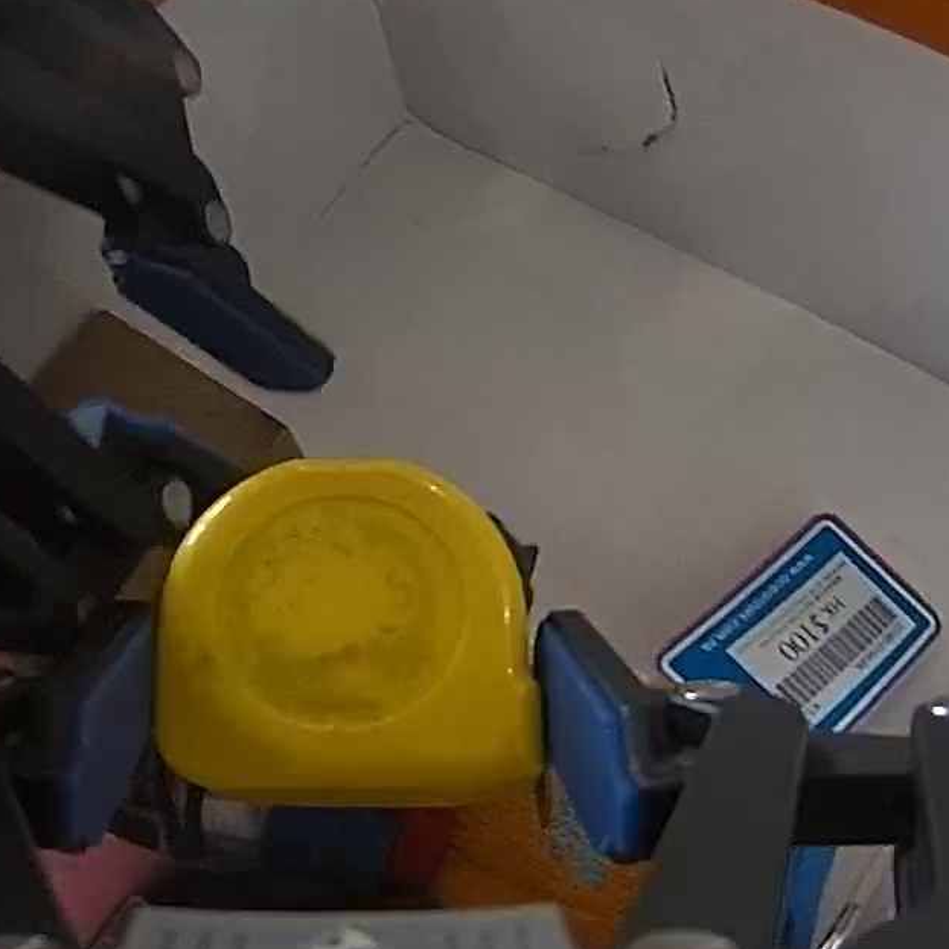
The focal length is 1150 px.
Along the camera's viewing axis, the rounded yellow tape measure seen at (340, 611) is 0.128 m out.
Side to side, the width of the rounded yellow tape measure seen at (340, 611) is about 0.041 m.
